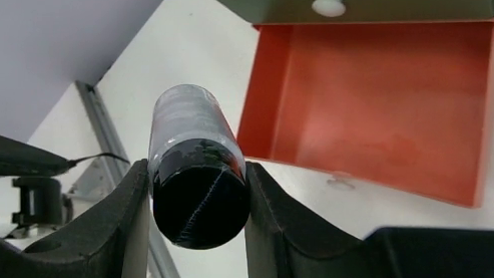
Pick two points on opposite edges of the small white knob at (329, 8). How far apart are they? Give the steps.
Real size: about 2.2 cm
Edge pixels: (312, 8), (346, 8)
Size in pixels = 346 - 312 = 34 px
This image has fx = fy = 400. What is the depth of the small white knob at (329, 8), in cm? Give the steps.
Depth = focal length * real size / size in pixels = 400 * 2.2 / 34 = 25.9 cm
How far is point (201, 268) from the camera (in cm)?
49.3
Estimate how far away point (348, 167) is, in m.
0.340
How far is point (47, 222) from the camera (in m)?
0.495
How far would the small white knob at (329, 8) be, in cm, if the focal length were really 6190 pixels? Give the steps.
Depth = focal length * real size / size in pixels = 6190 * 2.2 / 34 = 400.5 cm
